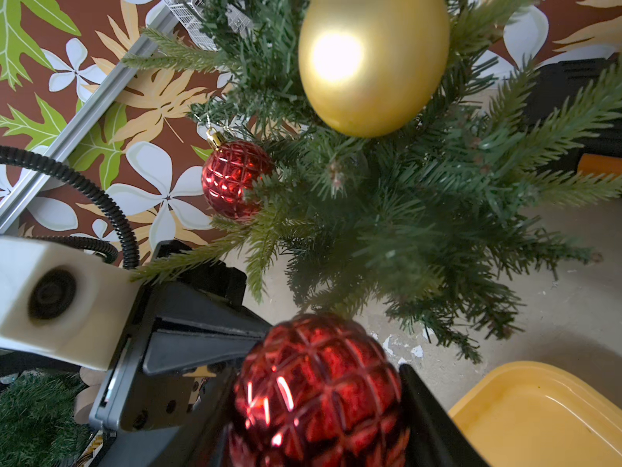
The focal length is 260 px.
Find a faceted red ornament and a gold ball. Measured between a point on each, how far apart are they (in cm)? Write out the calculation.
Faceted red ornament: pixel (317, 390), depth ≈ 6.7 cm
Gold ball: pixel (374, 46), depth ≈ 8.7 cm
Difference in the image plane ≈ 9.7 cm
Depth difference = 8.7 - 6.7 = 2.0 cm
Total distance = √(difference in the image plane² + depth difference²) = √(9.7² + 2.0²) = 9.9 cm
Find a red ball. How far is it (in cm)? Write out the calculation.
Pixel: (239, 161)
Opposite edges: (221, 214), (247, 142)
Apparent size = √((247 - 221)² + (214 - 142)²) = 77 px
Real size ≈ 5.1 cm
Depth = focal length · real size / apparent size = 260 · 5.1 / 77 = 17.2 cm
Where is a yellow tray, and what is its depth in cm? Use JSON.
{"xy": [532, 417], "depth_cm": 25.8}
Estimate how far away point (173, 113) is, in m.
0.62
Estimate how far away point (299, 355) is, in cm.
7.4
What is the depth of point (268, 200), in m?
0.14
